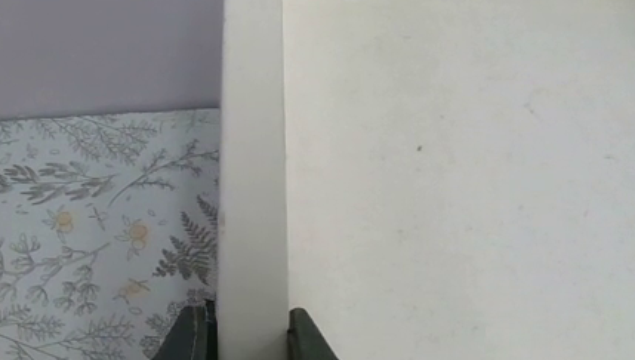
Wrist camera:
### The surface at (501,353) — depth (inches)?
7 in

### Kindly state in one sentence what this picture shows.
The picture shows a close view of a plain off-white surface and its pale edge between dark gripper fingers, beside a surface with a botanical print.

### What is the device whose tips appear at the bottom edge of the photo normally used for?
Grasping and holding objects.

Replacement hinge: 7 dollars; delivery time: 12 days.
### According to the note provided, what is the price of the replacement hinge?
The replacement hinge costs 7 dollars.

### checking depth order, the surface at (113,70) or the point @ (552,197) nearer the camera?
the point @ (552,197)

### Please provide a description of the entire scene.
A large, plain off-white surface with a few small marks fills the right side of the view, and a pale vertical strip runs along its left edge. To the left is a light surface printed with grey plants and small yellow-orange flowers, with a plain greyish-purple area above it. Two dark gripper fingers are visible at the bottom, on either side of the pale strip.

